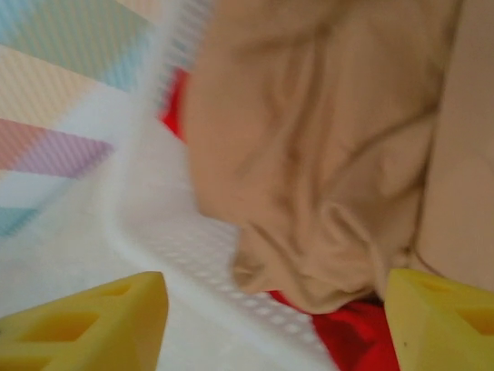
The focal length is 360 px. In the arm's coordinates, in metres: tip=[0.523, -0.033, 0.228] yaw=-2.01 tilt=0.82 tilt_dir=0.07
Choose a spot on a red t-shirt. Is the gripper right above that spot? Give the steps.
Red t-shirt: at (355, 343)
Spot straight below the gripper: (363, 265)
Gap right in the picture ≈ -0.009 m
Gap up in the picture ≈ -0.038 m
Picture right, in the arm's axes = (cos(yaw), sin(yaw)) = (cos(-2.01), sin(-2.01)) = (-0.425, -0.905)
Picture up, in the arm's axes = (-sin(yaw), cos(yaw)) = (0.905, -0.425)
Move = gap right × picture right + gap up × picture up = -0.009 × (-0.425, -0.905) + (-0.038) × (0.905, -0.425) = (-0.031, 0.024) m
Target = tip + move = (0.523, -0.033) + (-0.031, 0.024) = (0.492, -0.009) m
Distance to move = √((-0.031)² + 0.024²) = 0.039 m
Lined up (within 0.02 m)? 0.039 ≥ 0.02, so no
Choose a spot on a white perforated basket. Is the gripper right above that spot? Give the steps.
White perforated basket: at (186, 245)
Spot straight below the gripper: (363, 265)
Gap right in the picture ≈ -0.145 m
Gap up in the picture ≈ 0.008 m
Picture right, in the arm's axes = (cos(yaw), sin(yaw)) = (cos(-2.01), sin(-2.01)) = (-0.425, -0.905)
Picture up, in the arm's axes = (-sin(yaw), cos(yaw)) = (0.905, -0.425)
Move = gap right × picture right + gap up × picture up = -0.145 × (-0.425, -0.905) + 0.008 × (0.905, -0.425) = (0.069, 0.128) m
Target = tip + move = (0.523, -0.033) + (0.069, 0.128) = (0.592, 0.095) m
Distance to move = √(0.069² + 0.128²) = 0.145 m
Lined up (within 0.02 m)? 0.145 ≥ 0.02, so no
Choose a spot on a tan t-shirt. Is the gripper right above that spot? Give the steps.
Tan t-shirt: at (329, 115)
Spot straight below the gripper: (363, 265)
Gap right in the picture ≈ -0.011 m
Gap up in the picture ≈ 0.075 m
Picture right, in the arm's axes = (cos(yaw), sin(yaw)) = (cos(-2.01), sin(-2.01)) = (-0.425, -0.905)
Picture up, in the arm's axes = (-sin(yaw), cos(yaw)) = (0.905, -0.425)
Move = gap right × picture right + gap up × picture up = -0.011 × (-0.425, -0.905) + 0.075 × (0.905, -0.425) = (0.073, -0.022) m
Target = tip + move = (0.523, -0.033) + (0.073, -0.022) = (0.596, -0.055) m
Distance to move = √(0.073² + (-0.022)²) = 0.076 m
Lined up (within 0.02 m)? 0.076 ≥ 0.02, so no
